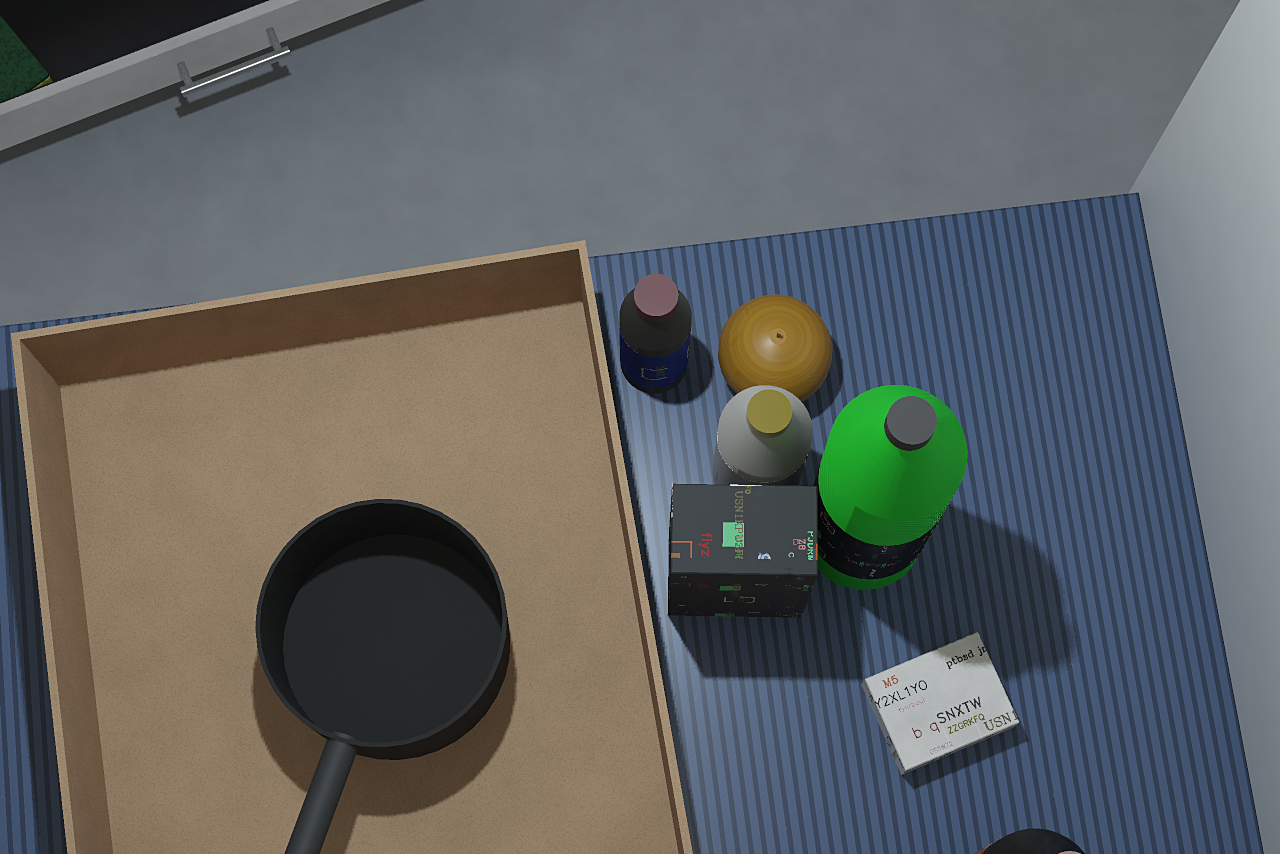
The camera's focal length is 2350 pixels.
[request] In this picture, how far from the camera is the box near (939,703)?
[reply] 164 centimetres
[request] Between the surface at (430,95) and the surface at (942,533), what's closest to the camera?
[reply] the surface at (942,533)
[request] Quick sanity check: the bottle near (654,335) more than 70 centimetres out from the camera? Reply YES or NO.
[reply] YES
[request] Estimate the distance from the camera to the surface at (633,691).
[reply] 167 centimetres
[request] camera to the surface at (763,399) distance pls
[reply] 155 centimetres
